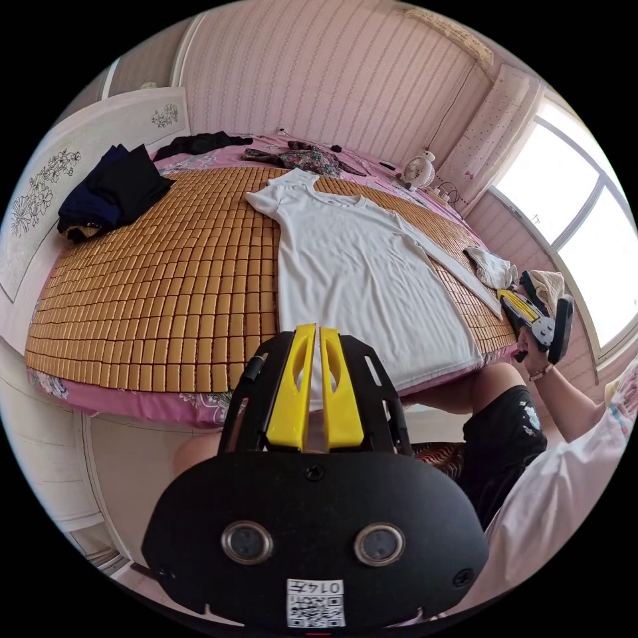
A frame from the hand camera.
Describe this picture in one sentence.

A fisheye view from a gripper with yellow fingers shows a white top spread on a bed covered with a brown tiled mat, with other clothes around it and a person holding a second gripper on the right.

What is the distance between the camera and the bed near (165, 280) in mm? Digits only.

250

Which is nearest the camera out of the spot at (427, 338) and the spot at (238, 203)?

spot at (427, 338)

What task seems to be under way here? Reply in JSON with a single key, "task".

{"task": "folding clothes on a bed"}

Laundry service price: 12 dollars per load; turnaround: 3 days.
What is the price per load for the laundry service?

12 dollars per load

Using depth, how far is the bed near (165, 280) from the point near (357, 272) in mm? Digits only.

369

